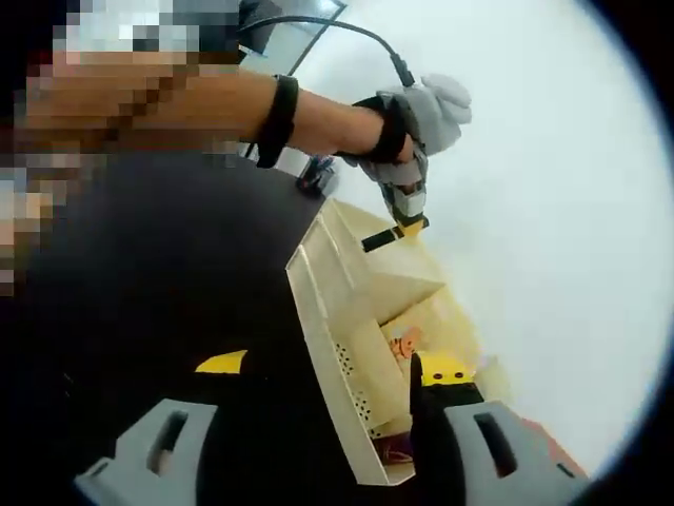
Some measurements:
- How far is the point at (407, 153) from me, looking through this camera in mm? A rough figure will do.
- ~165 millimetres
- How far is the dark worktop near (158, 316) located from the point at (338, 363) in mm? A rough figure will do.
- ~211 millimetres
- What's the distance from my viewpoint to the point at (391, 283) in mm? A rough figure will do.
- ~243 millimetres
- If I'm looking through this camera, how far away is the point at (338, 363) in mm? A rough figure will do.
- ~223 millimetres
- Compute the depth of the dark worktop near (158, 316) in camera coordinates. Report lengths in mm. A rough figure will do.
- ~185 millimetres
